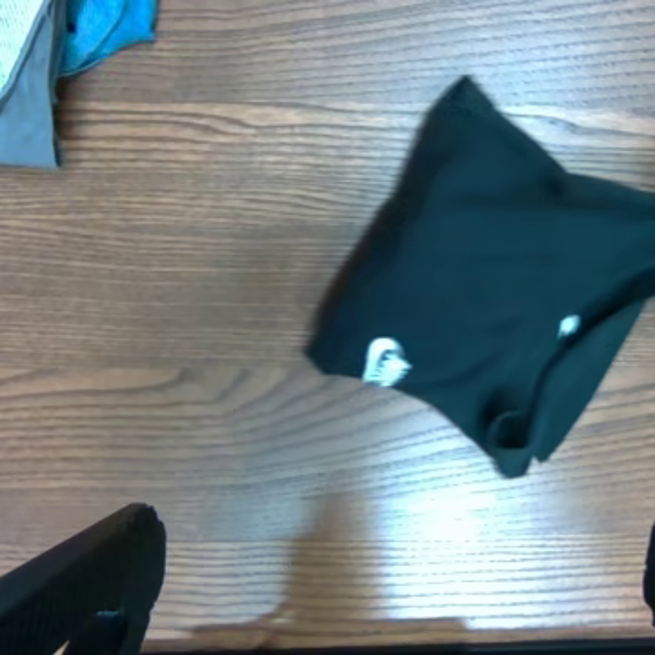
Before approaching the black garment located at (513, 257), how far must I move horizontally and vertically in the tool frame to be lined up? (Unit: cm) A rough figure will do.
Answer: Right 6 cm, down 5 cm
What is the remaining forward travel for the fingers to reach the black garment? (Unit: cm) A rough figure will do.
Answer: 28 cm
